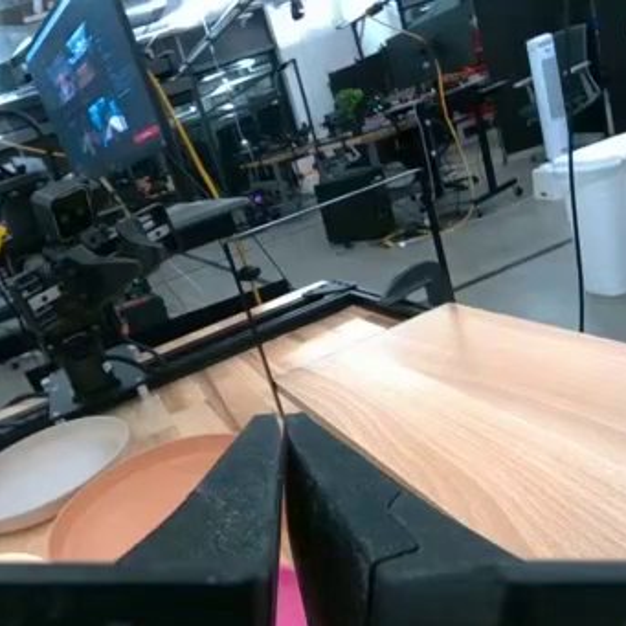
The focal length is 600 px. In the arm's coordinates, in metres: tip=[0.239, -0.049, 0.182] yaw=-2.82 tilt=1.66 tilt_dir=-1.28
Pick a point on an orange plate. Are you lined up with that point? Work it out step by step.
Orange plate: pixel (129, 498)
Spot straight below the gripper: below the picture
Offset right in the picture ≈ -0.163 m
Offset up in the picture ≈ 0.356 m
Picture right, in the arm's axes = (cos(yaw), sin(yaw)) = (cos(-2.82), sin(-2.82)) = (-0.949, -0.316)
Picture up, in the arm's axes = (-sin(yaw), cos(yaw)) = (0.316, -0.949)
Move = offset right × picture right + offset up × picture up = -0.163 × (-0.949, -0.316) + 0.356 × (0.316, -0.949) = (0.267, -0.286) m
New position = tip + move = (0.239, -0.049) + (0.267, -0.286) = (0.506, -0.335) m
Length of the move = √(0.267² + (-0.286)²) = 0.391 m
Lined up (within 0.02 m)? 0.391 ≥ 0.02, so no
